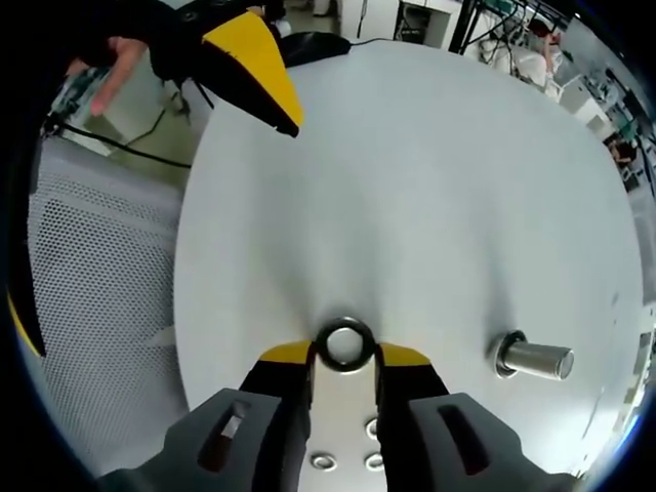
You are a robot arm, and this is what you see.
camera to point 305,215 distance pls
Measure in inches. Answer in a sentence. It's about 6 inches away.
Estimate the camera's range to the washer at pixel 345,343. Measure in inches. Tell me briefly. About 5 inches.
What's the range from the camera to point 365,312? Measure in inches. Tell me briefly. Somewhere near 5 inches.
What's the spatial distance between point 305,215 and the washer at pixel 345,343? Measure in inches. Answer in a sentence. I get 3 inches.
